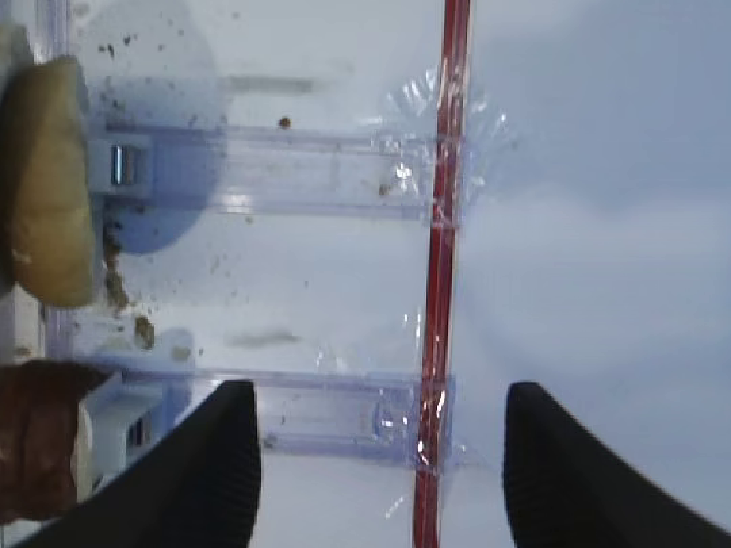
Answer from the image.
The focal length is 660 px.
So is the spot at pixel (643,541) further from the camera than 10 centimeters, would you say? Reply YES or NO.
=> NO
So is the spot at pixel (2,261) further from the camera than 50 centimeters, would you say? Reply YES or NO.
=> NO
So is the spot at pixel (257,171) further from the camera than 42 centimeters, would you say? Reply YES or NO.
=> NO
